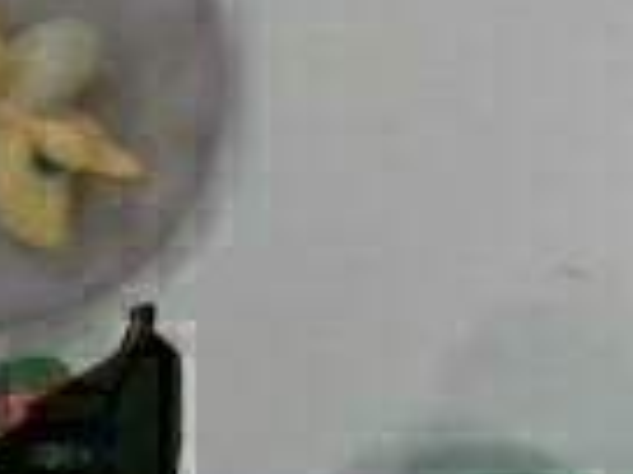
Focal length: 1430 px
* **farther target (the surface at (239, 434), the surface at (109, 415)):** The surface at (239, 434)
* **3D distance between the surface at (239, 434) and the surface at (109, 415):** 21.2 inches
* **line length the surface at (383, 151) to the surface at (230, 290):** 3.7 inches
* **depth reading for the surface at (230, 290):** 25.7 inches
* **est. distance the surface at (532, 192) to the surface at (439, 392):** 4.0 inches
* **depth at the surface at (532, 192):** 26.3 inches
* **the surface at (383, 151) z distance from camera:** 25.8 inches
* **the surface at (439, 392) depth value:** 26.5 inches
